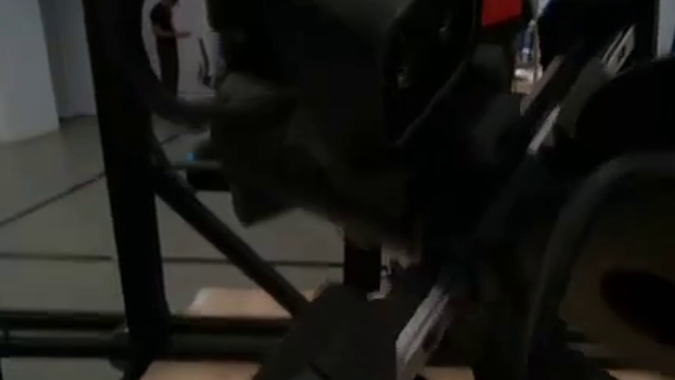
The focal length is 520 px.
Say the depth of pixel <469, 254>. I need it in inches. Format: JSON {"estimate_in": 4.9}
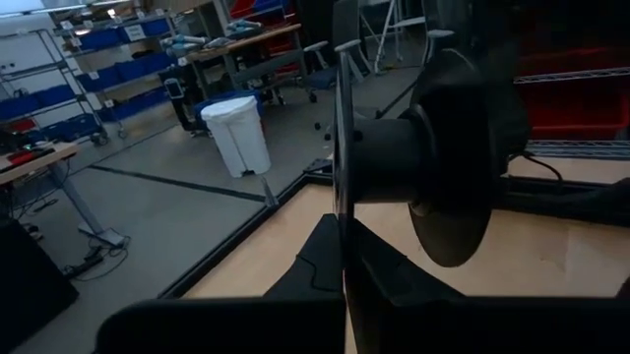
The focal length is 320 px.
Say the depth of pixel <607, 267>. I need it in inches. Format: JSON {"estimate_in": 14.7}
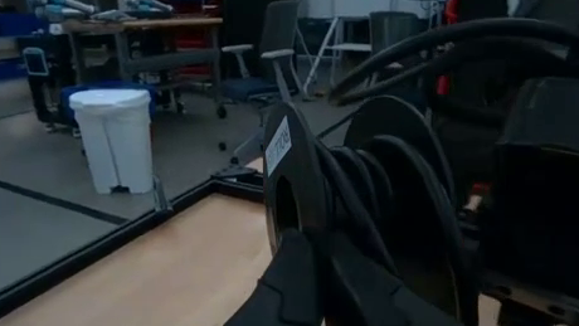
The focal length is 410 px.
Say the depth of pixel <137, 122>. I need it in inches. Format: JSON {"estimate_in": 95.7}
